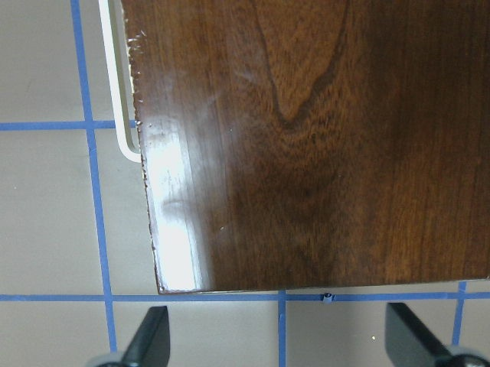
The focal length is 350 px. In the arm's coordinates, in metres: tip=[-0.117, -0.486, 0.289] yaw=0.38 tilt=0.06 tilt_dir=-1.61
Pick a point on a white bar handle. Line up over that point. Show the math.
White bar handle: at (130, 151)
Spot straight below the gripper: (268, 245)
Error right in the image ≈ -0.112 m
Error up in the image ≈ 0.065 m
Image right, in the arm's axes = (cos(yaw), sin(yaw)) = (cos(0.38), sin(0.38)) = (0.929, 0.371)
Image up, in the arm's axes = (-sin(yaw), cos(yaw)) = (-0.371, 0.929)
Move = error right · image right + error up · image up = -0.112 · (0.929, 0.371) + 0.065 · (-0.371, 0.929) = (-0.128, 0.019) m
Goal = tip + move = (-0.117, -0.486) + (-0.128, 0.019) = (-0.245, -0.467) m
Length of the move = √((-0.128)² + 0.019²) = 0.129 m
Lined up before moving (within 0.02 m)? 0.129 ≥ 0.02, so no
